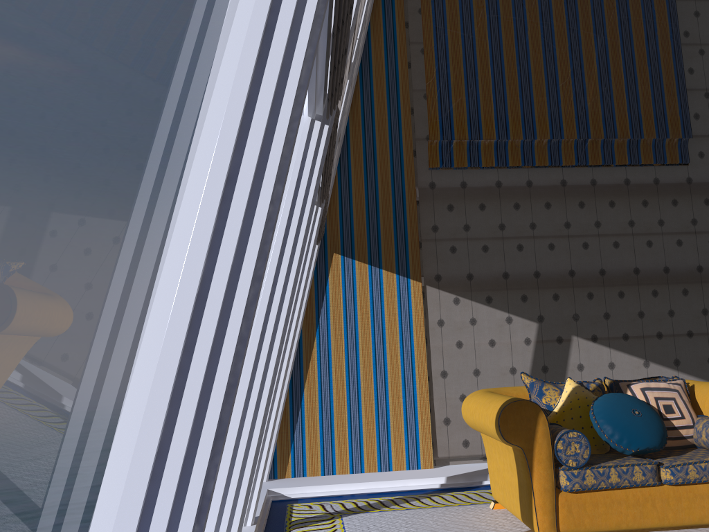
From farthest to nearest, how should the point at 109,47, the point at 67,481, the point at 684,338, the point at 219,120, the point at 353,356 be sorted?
the point at 109,47 → the point at 67,481 → the point at 684,338 → the point at 353,356 → the point at 219,120

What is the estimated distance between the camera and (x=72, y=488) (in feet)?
60.0

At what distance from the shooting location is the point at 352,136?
5.90 meters

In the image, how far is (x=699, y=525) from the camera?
12.2ft

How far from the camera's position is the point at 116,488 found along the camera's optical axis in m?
3.03

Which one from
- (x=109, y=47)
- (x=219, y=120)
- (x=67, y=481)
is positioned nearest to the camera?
(x=219, y=120)

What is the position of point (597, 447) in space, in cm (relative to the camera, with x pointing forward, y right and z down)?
(391, 146, 112)

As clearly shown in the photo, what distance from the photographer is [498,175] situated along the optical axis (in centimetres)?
602

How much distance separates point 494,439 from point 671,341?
2832 mm

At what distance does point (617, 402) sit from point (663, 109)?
3.62 metres

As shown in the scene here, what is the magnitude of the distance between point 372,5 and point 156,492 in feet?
19.2

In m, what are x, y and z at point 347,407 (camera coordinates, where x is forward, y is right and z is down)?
(5.54, -0.18, 1.22)

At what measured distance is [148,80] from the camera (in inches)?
870

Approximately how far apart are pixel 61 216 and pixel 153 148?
3.78 m

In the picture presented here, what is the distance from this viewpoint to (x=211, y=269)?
110 cm

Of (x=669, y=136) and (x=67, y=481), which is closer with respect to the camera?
(x=669, y=136)

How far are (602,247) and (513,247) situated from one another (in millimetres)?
892

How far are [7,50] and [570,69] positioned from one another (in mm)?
21466

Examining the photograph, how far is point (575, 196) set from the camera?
6065 millimetres

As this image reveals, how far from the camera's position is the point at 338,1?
181cm

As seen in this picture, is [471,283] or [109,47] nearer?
[471,283]

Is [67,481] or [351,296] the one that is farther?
[67,481]

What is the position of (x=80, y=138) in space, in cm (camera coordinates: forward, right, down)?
(2132, -997, -464)
